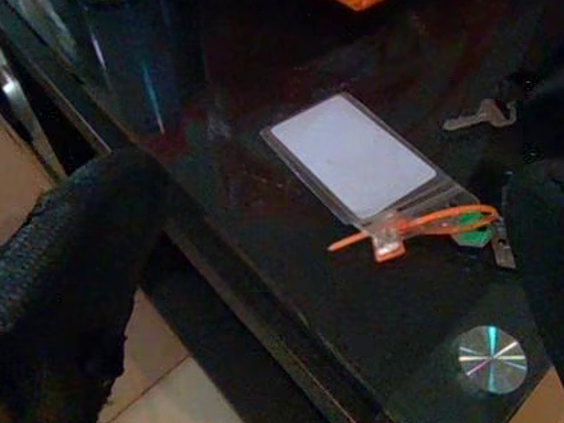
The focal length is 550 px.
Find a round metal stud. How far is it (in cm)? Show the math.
Pixel: (492, 360)
Edges: (465, 374), (520, 346)
Size in pixels = √((520 − 465)² + (374 − 346)²) = 62 px
True size ≈ 2.8 cm
Distance = focal length × true size ÷ size in pixels = 550 × 2.8 ÷ 62 = 24.8 cm
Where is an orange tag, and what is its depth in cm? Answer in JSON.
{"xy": [416, 224], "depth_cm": 25.6}
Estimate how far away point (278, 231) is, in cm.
27.8
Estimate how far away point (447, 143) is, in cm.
30.7
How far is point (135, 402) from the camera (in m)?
0.790
